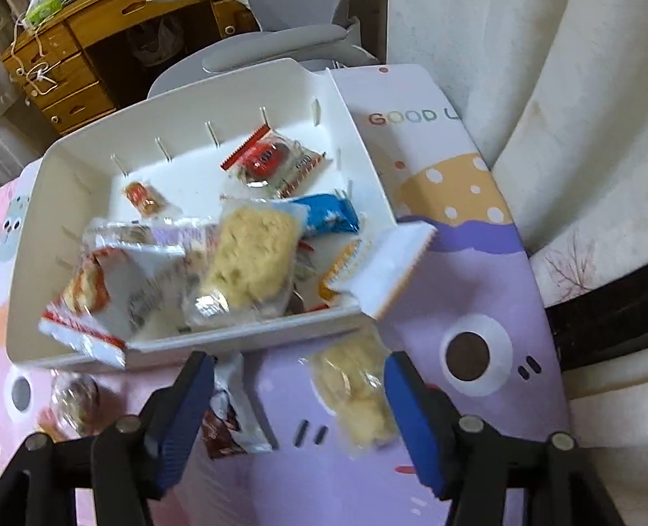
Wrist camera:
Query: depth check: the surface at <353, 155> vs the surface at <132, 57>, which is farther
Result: the surface at <132, 57>
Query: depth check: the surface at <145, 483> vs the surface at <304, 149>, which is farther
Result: the surface at <304, 149>
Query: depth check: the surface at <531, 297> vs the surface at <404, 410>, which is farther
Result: the surface at <531, 297>
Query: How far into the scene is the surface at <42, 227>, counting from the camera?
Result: about 25.3 centimetres
